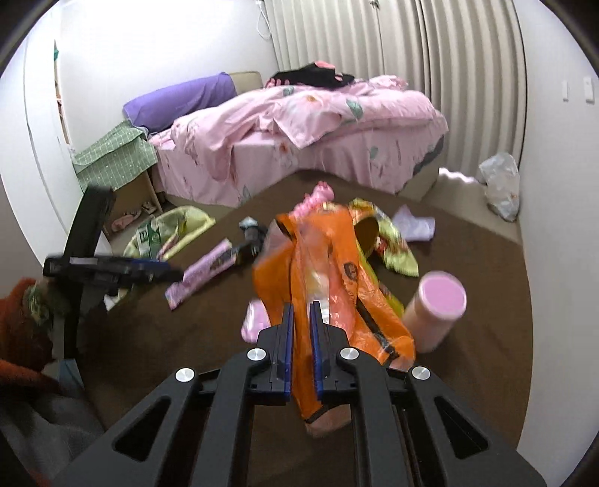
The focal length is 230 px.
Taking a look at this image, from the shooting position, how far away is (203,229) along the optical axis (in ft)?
1.301

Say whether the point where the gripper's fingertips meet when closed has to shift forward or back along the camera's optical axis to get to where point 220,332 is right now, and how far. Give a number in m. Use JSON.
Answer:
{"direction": "forward", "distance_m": 0.104}

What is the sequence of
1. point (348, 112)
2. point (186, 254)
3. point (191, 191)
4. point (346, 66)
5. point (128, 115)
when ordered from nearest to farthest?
point (186, 254) → point (348, 112) → point (191, 191) → point (128, 115) → point (346, 66)

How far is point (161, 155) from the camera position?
4.413 ft

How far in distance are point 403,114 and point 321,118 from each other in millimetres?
325

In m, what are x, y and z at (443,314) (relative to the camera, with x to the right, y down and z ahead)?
(0.119, 0.052, 0.160)

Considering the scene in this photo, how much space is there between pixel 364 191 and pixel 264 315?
0.316 meters

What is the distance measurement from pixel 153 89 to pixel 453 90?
2.690 metres

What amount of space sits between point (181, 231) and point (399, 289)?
0.400m

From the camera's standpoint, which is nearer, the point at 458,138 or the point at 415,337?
the point at 415,337

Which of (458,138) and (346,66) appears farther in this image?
(346,66)

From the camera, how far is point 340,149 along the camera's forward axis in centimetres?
50.5

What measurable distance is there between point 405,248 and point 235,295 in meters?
0.222

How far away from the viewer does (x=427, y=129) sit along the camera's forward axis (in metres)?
0.888

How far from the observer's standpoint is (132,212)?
1.750 meters

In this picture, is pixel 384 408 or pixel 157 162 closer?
pixel 384 408

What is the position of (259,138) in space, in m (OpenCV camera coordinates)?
(-0.124, -0.352, 0.647)

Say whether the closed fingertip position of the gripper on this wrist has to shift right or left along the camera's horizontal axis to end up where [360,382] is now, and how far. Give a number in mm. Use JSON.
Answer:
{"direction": "right", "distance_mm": 18}

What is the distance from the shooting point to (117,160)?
1.264 meters

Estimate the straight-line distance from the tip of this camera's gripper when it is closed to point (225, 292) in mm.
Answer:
174

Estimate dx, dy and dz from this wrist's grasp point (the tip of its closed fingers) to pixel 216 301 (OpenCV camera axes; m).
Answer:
(-0.103, 0.024, 0.136)

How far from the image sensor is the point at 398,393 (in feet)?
0.215

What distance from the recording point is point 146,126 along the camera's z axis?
1.453 meters

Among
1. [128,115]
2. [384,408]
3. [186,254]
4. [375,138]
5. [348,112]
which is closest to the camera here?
[384,408]

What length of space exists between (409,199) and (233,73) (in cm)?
257.8

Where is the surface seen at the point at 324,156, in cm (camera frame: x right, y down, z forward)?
(5.7, -22.3, 50.9)

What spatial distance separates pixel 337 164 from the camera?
518 millimetres
